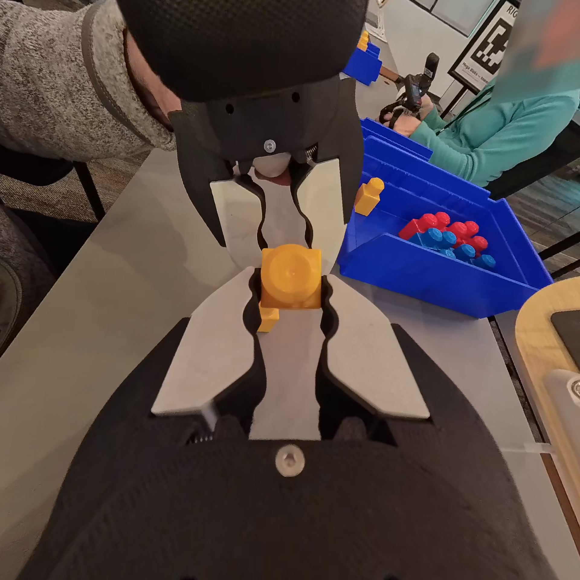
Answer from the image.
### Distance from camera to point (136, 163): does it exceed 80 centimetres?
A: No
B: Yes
B

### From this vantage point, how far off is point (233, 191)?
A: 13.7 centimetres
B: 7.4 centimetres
A

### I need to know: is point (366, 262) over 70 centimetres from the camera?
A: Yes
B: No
B

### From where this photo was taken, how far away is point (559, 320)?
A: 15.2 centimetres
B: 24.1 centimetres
A

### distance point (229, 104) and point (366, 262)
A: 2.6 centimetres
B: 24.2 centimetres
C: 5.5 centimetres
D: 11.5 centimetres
B

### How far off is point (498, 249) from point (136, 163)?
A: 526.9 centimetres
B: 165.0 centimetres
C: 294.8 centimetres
B

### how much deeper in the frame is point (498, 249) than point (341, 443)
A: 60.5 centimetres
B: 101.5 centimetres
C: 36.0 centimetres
C

